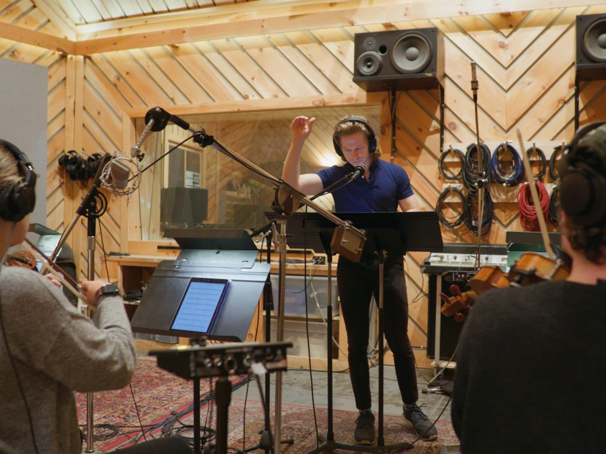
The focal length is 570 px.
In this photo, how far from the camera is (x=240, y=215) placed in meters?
5.28

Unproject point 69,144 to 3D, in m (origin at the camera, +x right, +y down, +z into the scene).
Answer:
(-2.33, -0.82, 5.83)

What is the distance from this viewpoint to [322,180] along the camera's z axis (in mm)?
2903

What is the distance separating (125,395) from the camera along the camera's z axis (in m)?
3.69

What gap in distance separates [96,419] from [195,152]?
293 cm

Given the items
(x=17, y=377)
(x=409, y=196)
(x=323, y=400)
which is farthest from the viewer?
(x=323, y=400)

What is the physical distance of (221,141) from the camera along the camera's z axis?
213 inches

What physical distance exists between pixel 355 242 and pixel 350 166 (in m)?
0.65

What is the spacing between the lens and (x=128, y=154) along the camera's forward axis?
5.48 m

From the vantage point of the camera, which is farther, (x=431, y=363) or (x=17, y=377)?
(x=431, y=363)

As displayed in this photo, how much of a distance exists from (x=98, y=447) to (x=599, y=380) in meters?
2.54

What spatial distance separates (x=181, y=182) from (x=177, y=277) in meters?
3.42

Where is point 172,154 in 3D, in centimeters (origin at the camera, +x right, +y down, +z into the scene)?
(-128, -71, 570)

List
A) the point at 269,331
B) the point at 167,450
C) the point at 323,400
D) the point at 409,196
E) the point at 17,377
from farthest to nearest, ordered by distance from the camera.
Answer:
the point at 323,400, the point at 409,196, the point at 269,331, the point at 167,450, the point at 17,377

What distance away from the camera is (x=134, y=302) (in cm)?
498

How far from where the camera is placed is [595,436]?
36.5 inches

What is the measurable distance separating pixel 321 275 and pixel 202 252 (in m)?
2.15

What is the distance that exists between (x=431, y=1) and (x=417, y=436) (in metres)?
3.29

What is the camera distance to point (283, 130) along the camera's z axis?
516 cm

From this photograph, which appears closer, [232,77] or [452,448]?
[452,448]

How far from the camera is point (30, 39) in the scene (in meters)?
5.51

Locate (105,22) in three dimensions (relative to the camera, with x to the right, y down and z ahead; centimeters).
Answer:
(-196, -204, 582)

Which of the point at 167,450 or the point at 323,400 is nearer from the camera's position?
the point at 167,450
